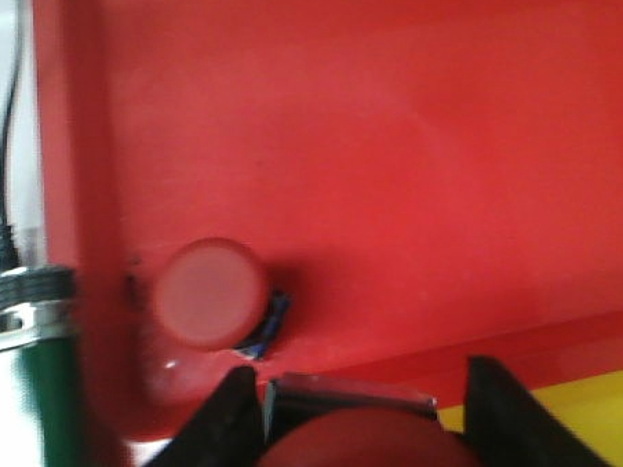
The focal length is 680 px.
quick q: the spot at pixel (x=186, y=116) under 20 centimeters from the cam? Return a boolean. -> false
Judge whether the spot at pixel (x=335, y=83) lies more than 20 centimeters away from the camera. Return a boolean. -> true
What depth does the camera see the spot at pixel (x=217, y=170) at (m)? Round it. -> 0.32 meters
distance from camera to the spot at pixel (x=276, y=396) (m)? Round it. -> 0.11 meters
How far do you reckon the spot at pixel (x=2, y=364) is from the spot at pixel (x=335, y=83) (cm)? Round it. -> 19 centimeters
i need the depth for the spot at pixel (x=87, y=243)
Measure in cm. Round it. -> 28 centimeters
